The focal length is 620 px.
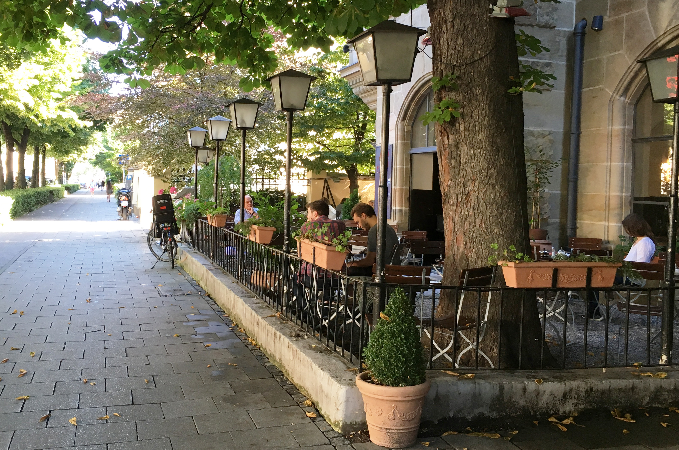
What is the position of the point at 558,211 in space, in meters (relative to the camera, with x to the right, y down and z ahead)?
(3.66, -0.23, 10.49)

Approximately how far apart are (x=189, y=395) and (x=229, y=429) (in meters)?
0.81

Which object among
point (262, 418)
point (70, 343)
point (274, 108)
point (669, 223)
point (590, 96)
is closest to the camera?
point (262, 418)

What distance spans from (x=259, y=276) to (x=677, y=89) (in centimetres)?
458

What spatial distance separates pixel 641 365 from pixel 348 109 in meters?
19.6

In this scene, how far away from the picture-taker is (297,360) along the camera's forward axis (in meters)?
4.99

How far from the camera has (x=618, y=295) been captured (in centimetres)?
683

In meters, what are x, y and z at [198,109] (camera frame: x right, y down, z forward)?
(-4.36, -3.56, 19.32)

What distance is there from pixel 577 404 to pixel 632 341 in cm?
242

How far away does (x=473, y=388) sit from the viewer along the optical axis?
4.23 meters

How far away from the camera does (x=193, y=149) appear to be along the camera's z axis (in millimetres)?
20072

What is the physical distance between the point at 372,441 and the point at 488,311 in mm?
1581

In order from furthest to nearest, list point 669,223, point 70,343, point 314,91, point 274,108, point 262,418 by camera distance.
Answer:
point 314,91 > point 274,108 > point 70,343 > point 669,223 > point 262,418

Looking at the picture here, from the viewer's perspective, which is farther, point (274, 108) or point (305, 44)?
point (274, 108)

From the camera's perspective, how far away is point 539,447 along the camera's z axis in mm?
3848

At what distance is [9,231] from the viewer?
20.0 m

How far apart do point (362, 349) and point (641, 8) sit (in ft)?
25.0

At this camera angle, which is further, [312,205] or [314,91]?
[314,91]

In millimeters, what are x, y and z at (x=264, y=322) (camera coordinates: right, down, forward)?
(-717, 935, 5985)

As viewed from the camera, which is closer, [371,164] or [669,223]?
[669,223]

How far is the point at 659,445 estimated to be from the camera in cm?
393

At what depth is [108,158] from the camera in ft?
229

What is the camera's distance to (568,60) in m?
10.4
